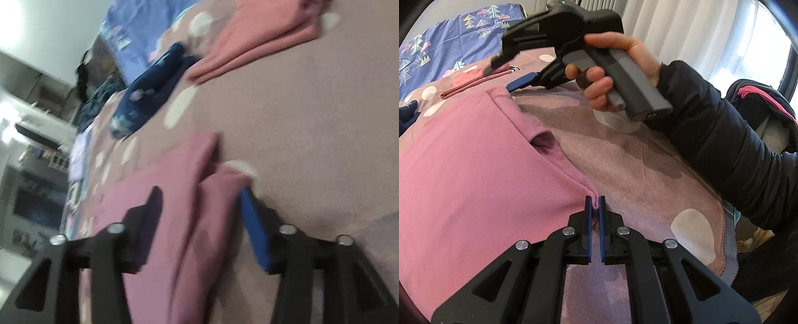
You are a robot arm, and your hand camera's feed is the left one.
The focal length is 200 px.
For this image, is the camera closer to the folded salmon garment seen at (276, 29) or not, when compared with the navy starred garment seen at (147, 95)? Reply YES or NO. YES
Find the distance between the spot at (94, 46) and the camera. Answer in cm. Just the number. 108.4
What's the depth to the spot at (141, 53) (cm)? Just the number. 94.5
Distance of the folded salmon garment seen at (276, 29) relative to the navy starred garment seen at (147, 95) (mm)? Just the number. 307
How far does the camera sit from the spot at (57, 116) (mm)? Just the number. 3099
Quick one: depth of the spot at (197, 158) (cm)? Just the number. 16.9
